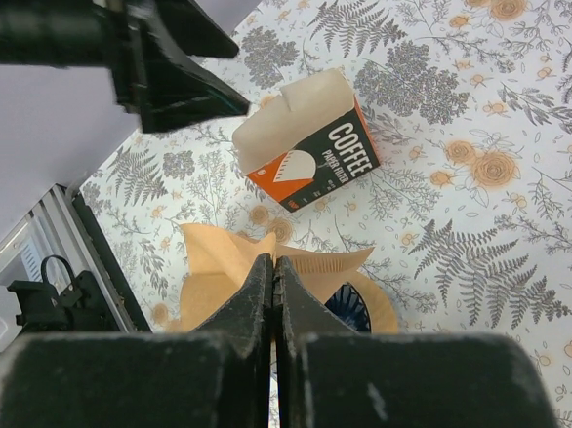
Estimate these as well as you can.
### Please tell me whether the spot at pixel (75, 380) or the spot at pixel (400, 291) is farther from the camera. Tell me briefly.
The spot at pixel (400, 291).

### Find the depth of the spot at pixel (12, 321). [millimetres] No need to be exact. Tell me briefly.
Depth: 424 millimeters.

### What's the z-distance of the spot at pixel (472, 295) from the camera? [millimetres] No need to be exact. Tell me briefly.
Its depth is about 401 millimeters.

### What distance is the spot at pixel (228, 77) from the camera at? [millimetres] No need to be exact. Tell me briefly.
The depth is 632 millimeters.

